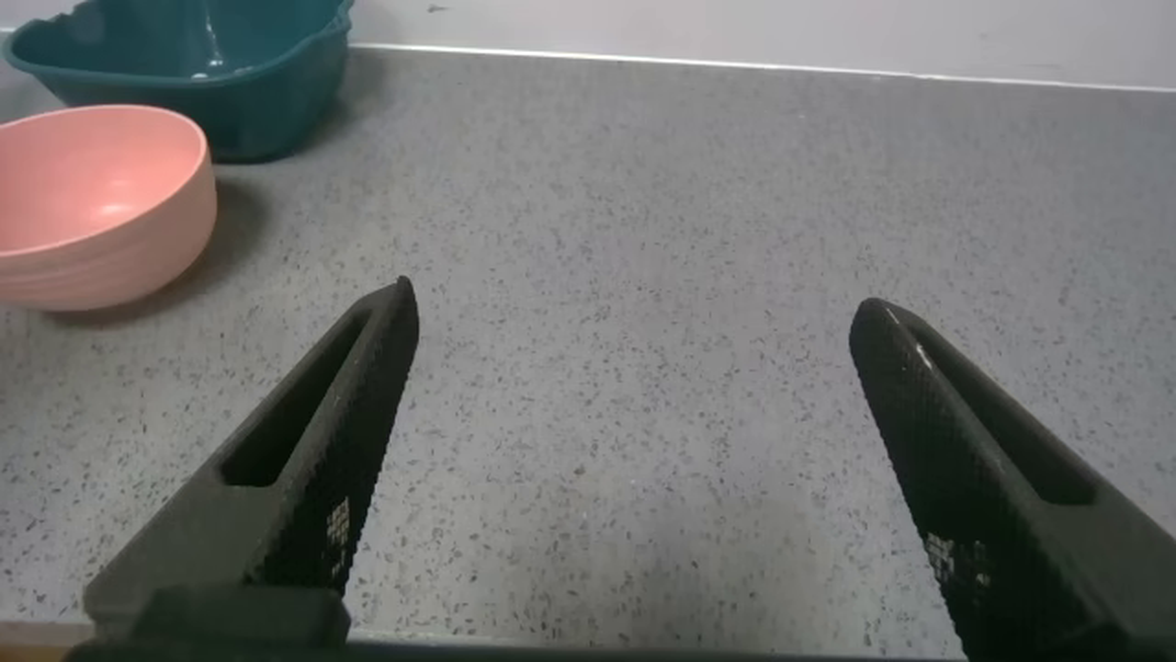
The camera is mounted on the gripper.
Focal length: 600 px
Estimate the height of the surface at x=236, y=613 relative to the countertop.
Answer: 18.9 cm
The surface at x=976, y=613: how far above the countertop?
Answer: 16.8 cm
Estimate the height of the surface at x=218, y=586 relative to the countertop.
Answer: 18.8 cm
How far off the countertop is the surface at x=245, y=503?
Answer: 18.6 cm
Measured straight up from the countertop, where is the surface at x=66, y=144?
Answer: 6.0 cm
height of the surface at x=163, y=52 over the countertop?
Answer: 3.8 cm
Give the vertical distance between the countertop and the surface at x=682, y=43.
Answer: 2.4 cm
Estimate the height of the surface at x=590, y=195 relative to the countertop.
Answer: 0.0 cm
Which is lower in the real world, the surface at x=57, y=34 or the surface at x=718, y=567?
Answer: the surface at x=718, y=567
